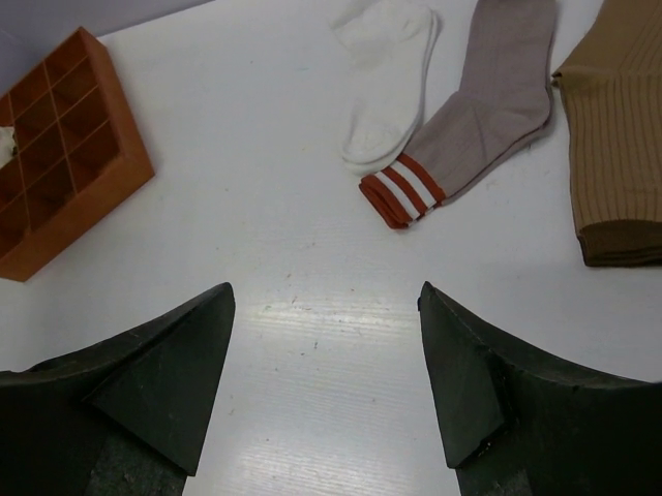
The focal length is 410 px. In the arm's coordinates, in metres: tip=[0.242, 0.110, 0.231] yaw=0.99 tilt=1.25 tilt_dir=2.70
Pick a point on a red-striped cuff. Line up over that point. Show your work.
Red-striped cuff: at (400, 191)
Going straight down, the gripper lands at: (438, 352)
Gap right in the image ≈ -0.022 m
Gap up in the image ≈ 0.150 m
Image right, in the arm's axes = (cos(yaw), sin(yaw)) = (cos(0.99), sin(0.99)) = (0.549, 0.836)
Image up, in the arm's axes = (-sin(yaw), cos(yaw)) = (-0.836, 0.549)
Move = gap right * image right + gap up * image up = -0.022 * (0.549, 0.836) + 0.150 * (-0.836, 0.549) = (-0.137, 0.064) m
Target = tip + move = (0.242, 0.110) + (-0.137, 0.064) = (0.105, 0.174) m
Length of the move = sqrt((-0.137)^2 + 0.064^2) = 0.151 m
Lined up to begin with (within 0.02 m)? 0.151 >= 0.02, so no
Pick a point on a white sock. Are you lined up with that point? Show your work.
White sock: at (387, 35)
Going straight down, the gripper lands at: (438, 352)
Gap right in the image ≈ -0.030 m
Gap up in the image ≈ 0.361 m
Image right, in the arm's axes = (cos(yaw), sin(yaw)) = (cos(0.99), sin(0.99)) = (0.549, 0.836)
Image up, in the arm's axes = (-sin(yaw), cos(yaw)) = (-0.836, 0.549)
Move = gap right * image right + gap up * image up = -0.030 * (0.549, 0.836) + 0.361 * (-0.836, 0.549) = (-0.318, 0.173) m
Target = tip + move = (0.242, 0.110) + (-0.318, 0.173) = (-0.076, 0.283) m
Length of the move = sqrt((-0.318)^2 + 0.173^2) = 0.362 m
Lined up (within 0.02 m)? 0.362 >= 0.02, so no
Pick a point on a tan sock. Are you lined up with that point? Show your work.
Tan sock: at (607, 82)
Going straight down, the gripper lands at: (438, 352)
Gap right in the image ≈ 0.165 m
Gap up in the image ≈ 0.222 m
Image right, in the arm's axes = (cos(yaw), sin(yaw)) = (cos(0.99), sin(0.99)) = (0.549, 0.836)
Image up, in the arm's axes = (-sin(yaw), cos(yaw)) = (-0.836, 0.549)
Move = gap right * image right + gap up * image up = 0.165 * (0.549, 0.836) + 0.222 * (-0.836, 0.549) = (-0.095, 0.260) m
Target = tip + move = (0.242, 0.110) + (-0.095, 0.260) = (0.147, 0.370) m
Length of the move = sqrt((-0.095)^2 + 0.260^2) = 0.277 m
Lined up (within 0.02 m)? 0.277 >= 0.02, so no
